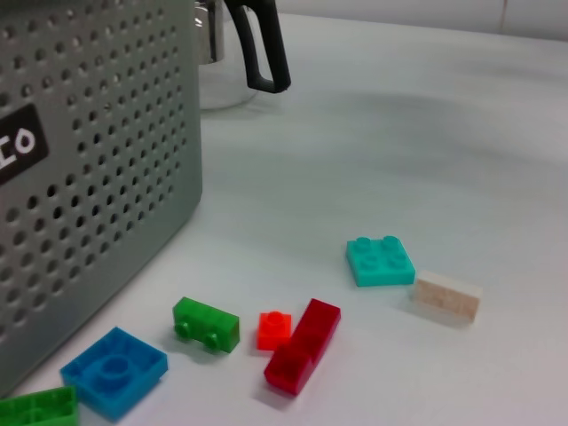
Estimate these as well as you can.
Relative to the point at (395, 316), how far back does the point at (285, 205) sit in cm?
9.0
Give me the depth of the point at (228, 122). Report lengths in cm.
48.7
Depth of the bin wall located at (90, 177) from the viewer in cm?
23.7
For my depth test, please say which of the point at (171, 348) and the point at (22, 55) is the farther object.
point at (171, 348)
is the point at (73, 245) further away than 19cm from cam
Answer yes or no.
Yes
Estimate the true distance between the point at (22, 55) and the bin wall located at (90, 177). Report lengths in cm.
6.1
